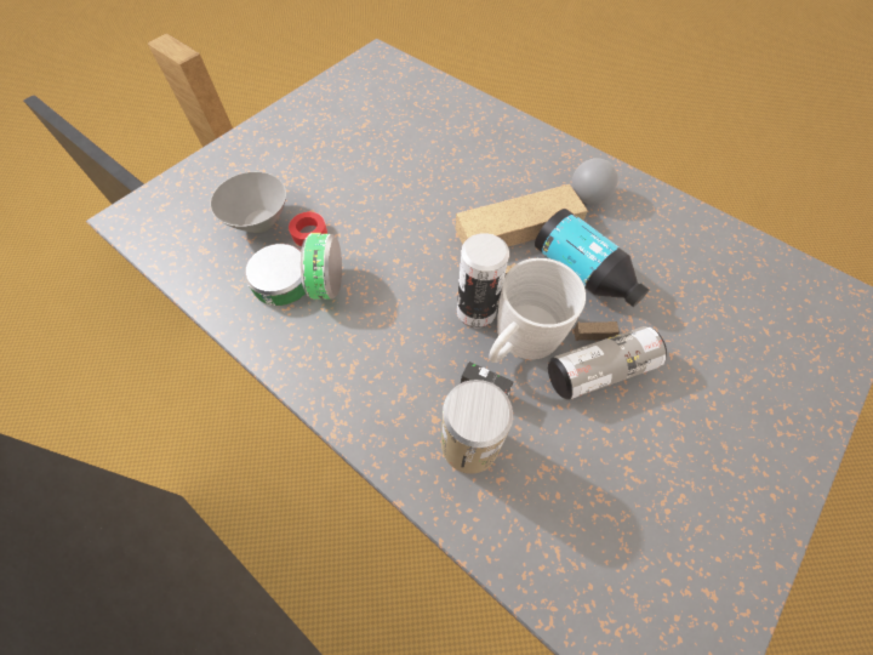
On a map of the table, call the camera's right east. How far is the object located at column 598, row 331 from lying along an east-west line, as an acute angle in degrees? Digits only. 2
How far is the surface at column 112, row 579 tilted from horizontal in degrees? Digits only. 90
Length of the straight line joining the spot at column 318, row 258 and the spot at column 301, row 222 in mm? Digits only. 150
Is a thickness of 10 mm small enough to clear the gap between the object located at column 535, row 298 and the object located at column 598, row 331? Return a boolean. True
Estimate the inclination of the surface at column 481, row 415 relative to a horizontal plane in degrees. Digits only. 0
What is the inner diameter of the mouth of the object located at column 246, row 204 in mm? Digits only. 104
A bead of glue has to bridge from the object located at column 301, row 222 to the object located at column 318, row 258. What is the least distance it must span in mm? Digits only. 34
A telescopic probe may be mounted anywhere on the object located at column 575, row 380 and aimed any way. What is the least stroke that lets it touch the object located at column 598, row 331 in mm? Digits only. 7
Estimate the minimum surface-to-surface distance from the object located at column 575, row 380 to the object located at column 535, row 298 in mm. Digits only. 11
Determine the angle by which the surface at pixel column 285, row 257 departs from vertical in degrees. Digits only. 90
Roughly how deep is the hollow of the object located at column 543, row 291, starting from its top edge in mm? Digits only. 92
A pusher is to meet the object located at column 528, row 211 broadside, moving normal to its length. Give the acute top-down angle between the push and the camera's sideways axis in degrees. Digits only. 71
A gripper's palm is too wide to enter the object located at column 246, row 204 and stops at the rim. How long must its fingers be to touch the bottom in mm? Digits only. 48
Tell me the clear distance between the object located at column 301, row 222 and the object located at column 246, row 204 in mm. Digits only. 17
